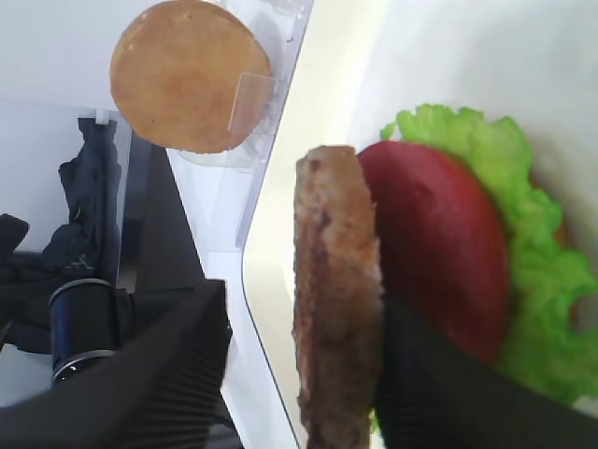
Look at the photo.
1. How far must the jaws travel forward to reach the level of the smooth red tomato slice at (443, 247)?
The smooth red tomato slice at (443, 247) lies ahead of the gripper tips, along the gripper axis, by 0.7 cm.
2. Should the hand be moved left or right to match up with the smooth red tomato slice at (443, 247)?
The lateral correction needed for the smooth red tomato slice at (443, 247) is to the right.
